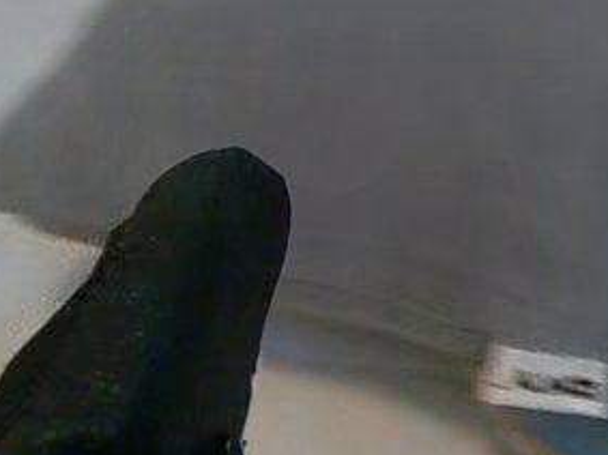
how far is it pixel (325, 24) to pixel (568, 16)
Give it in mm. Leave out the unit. 67
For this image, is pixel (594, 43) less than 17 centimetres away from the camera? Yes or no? No
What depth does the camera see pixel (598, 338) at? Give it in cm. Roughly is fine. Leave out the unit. 19
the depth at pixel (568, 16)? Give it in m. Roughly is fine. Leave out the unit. 0.22
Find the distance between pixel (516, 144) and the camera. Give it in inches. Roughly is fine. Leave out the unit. 8
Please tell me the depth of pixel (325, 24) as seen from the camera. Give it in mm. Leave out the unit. 241
